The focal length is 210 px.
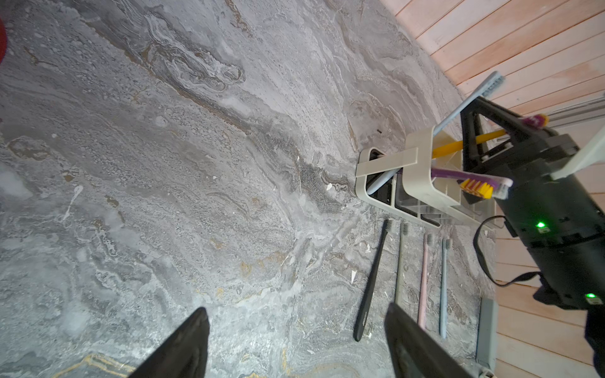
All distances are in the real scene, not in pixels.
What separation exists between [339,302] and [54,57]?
384 mm

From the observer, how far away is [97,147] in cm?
18.3

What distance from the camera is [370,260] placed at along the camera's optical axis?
339 millimetres

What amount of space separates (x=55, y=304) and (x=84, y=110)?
0.15 meters

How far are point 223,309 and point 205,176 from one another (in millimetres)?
133

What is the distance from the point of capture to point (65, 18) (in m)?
0.18

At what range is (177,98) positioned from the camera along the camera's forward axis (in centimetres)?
21.8

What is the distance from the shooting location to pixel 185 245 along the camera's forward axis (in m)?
0.21

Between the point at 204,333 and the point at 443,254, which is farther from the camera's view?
the point at 443,254

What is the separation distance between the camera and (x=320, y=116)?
1.020ft

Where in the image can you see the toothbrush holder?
(386, 163)

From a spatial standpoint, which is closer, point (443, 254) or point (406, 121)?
point (406, 121)

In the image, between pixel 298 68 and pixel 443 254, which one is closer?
pixel 298 68

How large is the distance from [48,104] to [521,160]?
1.342 ft

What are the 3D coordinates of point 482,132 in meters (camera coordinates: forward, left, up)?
(0.229, -0.201, 0.062)

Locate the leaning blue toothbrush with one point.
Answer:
(458, 111)

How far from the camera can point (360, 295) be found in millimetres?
322

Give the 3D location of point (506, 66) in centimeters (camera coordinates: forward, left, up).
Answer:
(50.5, -50.0, 28.4)

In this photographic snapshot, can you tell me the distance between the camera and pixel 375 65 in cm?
38.3
